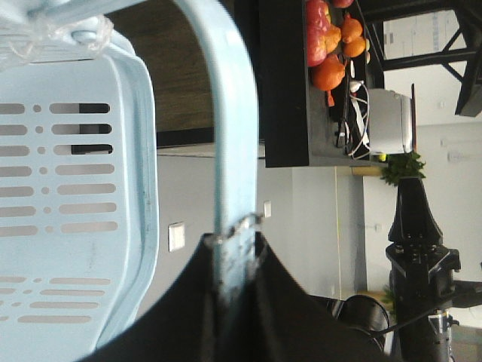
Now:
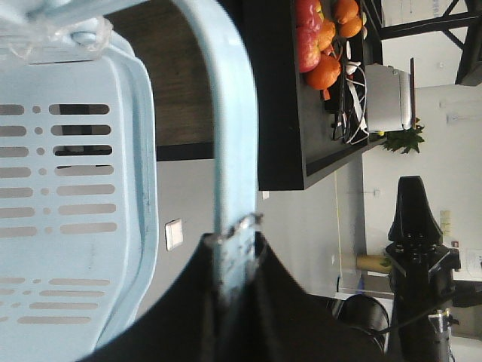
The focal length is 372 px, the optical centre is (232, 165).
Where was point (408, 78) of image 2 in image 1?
[409, 102]
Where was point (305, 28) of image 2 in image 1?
[314, 25]
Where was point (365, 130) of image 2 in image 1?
[367, 145]
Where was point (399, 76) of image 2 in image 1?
[400, 100]
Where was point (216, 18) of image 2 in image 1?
moved
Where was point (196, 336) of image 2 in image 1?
on the gripper
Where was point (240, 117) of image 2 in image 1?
moved
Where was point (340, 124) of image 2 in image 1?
[343, 134]
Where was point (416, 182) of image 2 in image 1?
moved
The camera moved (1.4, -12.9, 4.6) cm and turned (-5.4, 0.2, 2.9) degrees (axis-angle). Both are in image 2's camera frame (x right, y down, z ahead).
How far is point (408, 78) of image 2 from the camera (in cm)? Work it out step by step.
Same point in image 1: (409, 102)
Lens distortion: small
Corrected for the turn = (409, 102) rotated by (5.4, -0.2, -2.9) degrees = (407, 56)
Shift in y = 56 - 78 = -22 px
Pixels from centre = 56 - 165 = -109 px
Depth = (focal length * move down - pixels from centre * move ahead) / shift = (372 * (-12.9) - (-109) * 4.6) / (-22) = (-4798.8 - (-501.4)) / (-22) = -4297.4 / (-22) = 195.3 cm
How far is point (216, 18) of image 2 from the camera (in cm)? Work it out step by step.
Same point in image 1: it moved, so can't triangulate
Estimated depth ~ 9.4 cm
